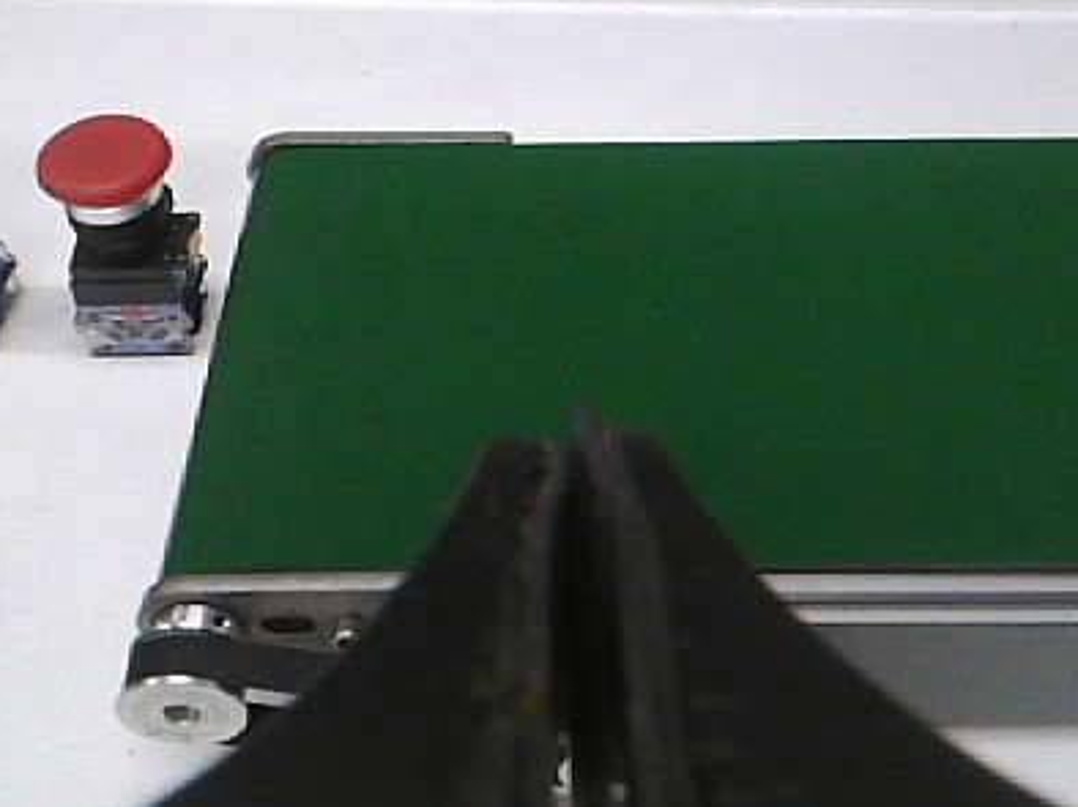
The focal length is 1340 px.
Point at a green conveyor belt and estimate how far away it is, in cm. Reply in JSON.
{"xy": [969, 351], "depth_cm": 34.8}
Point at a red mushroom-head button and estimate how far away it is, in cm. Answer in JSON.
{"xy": [105, 160], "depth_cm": 39.6}
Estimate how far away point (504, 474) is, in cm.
10.7
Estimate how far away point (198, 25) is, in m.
0.57
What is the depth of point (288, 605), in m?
0.30
